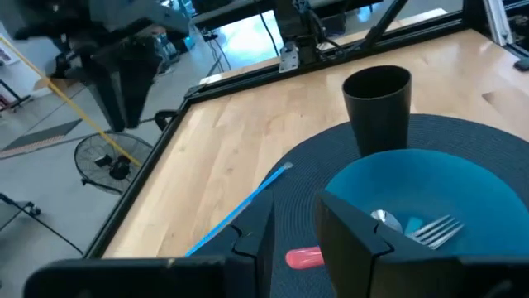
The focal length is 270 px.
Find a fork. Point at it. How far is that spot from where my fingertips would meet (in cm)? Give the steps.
Where the fingertips would meet: at (291, 199), depth ≈ 11.0 cm
Fork: at (436, 233), depth ≈ 27.6 cm
Ahead = object depth - fingertip depth = 27.6 - 11.0 = 16.6 cm
Right of the fingertips ≈ 16.6 cm
Down from the fingertips ≈ 6.5 cm
Straight-line distance = √(ahead² + right² + down²) = √(16.6² + 16.6² + 6.5²) = 24.4 cm
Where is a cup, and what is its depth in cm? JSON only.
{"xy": [377, 87], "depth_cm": 33.8}
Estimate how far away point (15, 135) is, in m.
4.501
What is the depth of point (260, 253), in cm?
6.4
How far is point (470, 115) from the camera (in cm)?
39.4
